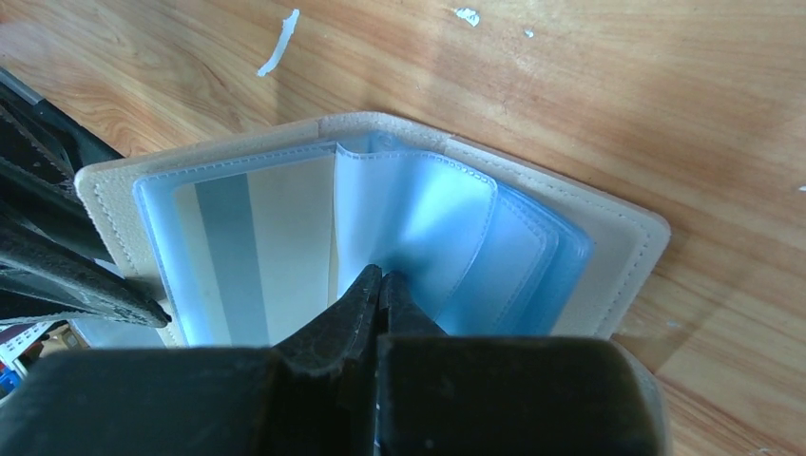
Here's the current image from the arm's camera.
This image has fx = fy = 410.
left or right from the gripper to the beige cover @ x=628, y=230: Right
